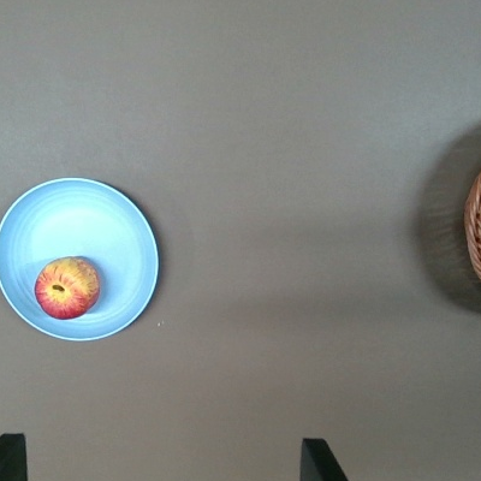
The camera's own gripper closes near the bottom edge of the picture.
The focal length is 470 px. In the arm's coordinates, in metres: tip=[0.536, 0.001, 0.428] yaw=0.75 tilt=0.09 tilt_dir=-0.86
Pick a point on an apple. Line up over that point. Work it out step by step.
Apple: at (67, 280)
Where the gripper would land: (186, 277)
Gap right in the image ≈ -0.135 m
Gap up in the image ≈ 0.008 m
Image right, in the arm's axes = (cos(yaw), sin(yaw)) = (cos(0.75), sin(0.75)) = (0.732, 0.682)
Image up, in the arm's axes = (-sin(yaw), cos(yaw)) = (-0.682, 0.732)
Move = gap right · image right + gap up · image up = -0.135 · (0.732, 0.682) + 0.008 · (-0.682, 0.732) = (-0.104, -0.086) m
Goal = tip + move = (0.536, 0.001) + (-0.104, -0.086) = (0.432, -0.085) m
Distance to move = √((-0.104)² + (-0.086)²) = 0.135 m
Lined up already (within 0.02 m)? 0.135 ≥ 0.02, so no
